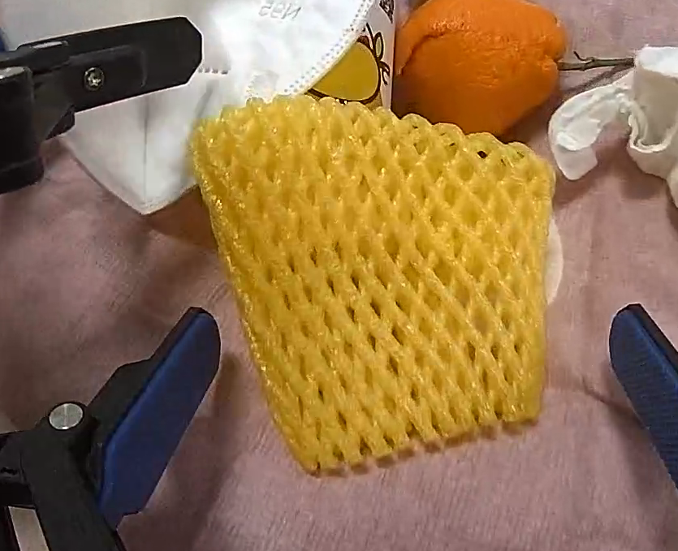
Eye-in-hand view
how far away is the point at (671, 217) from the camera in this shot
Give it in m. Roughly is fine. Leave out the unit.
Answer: 0.14
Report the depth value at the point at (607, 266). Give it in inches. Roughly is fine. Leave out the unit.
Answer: 6
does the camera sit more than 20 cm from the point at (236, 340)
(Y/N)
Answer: N
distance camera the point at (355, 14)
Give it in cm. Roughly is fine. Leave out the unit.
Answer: 13
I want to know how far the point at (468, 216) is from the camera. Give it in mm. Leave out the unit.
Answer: 123
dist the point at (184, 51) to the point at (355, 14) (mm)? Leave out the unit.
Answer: 49
